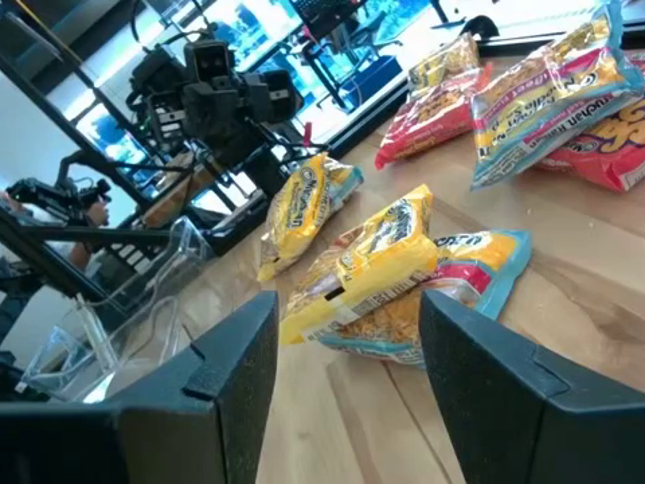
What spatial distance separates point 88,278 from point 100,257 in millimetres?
50

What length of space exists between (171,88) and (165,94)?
2.30 inches

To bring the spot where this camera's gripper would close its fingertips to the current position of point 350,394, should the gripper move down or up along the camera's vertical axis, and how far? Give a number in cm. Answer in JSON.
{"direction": "down", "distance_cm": 9.2}

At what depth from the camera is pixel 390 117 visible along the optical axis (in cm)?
72.0

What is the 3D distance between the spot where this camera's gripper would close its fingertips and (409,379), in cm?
20.1

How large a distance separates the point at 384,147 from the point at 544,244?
0.930 feet

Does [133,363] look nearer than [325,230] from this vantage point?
No

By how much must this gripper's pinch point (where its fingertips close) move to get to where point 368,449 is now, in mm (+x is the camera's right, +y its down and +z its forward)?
(20, 110, 159)

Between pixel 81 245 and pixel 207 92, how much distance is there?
1.312 feet

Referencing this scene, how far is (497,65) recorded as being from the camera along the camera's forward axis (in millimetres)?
596

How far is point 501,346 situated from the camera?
0.076m

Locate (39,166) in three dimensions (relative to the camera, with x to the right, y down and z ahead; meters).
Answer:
(-1.348, -0.361, 2.042)

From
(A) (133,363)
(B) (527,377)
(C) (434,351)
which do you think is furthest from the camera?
(A) (133,363)

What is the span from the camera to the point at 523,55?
0.566 meters

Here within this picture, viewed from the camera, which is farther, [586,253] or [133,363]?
[133,363]

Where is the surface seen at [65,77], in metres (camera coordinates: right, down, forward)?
(-1.141, -0.730, 1.900)

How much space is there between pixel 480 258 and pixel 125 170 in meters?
1.944

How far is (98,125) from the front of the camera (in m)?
2.073

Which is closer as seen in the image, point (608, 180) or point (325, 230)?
point (608, 180)

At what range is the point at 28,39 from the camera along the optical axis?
182.1 cm

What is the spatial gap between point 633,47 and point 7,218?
832 mm

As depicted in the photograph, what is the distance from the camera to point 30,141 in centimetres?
200.3

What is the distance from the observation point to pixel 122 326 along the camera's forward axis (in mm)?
737

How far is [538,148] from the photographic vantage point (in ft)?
1.063

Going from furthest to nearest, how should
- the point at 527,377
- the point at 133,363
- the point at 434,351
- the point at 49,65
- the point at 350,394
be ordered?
the point at 49,65 > the point at 133,363 > the point at 350,394 > the point at 434,351 > the point at 527,377

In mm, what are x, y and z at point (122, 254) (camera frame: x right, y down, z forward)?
(-356, 23, 772)

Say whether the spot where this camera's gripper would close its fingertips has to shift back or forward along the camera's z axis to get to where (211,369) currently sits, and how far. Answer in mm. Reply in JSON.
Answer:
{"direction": "back", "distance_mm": 43}
